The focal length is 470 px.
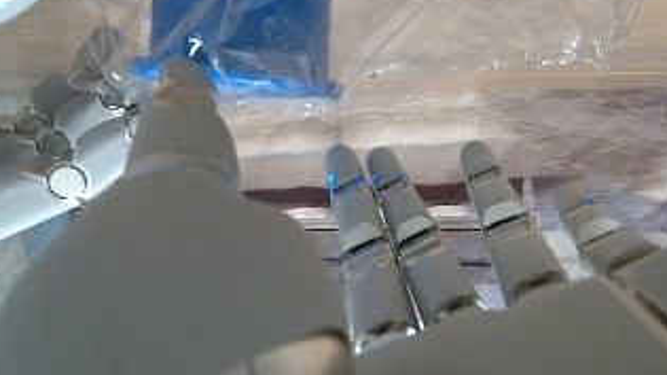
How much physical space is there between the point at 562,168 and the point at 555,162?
0.01 meters

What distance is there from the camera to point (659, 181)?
614mm

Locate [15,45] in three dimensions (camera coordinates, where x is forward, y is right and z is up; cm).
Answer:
(43.1, -26.6, 11.0)

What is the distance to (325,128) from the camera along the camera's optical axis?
0.82 metres

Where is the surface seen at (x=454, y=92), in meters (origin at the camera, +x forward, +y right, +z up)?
(0.729, 0.193, 0.138)

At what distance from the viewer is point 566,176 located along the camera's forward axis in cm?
66.2

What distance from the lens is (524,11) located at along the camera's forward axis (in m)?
0.25

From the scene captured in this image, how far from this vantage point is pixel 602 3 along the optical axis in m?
0.22

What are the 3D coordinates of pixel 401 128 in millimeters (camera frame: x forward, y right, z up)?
(764, 114, 89)

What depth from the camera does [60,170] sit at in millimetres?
197

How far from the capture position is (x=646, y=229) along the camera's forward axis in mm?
619

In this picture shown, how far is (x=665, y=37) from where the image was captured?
314mm

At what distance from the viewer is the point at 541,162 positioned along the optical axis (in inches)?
26.58
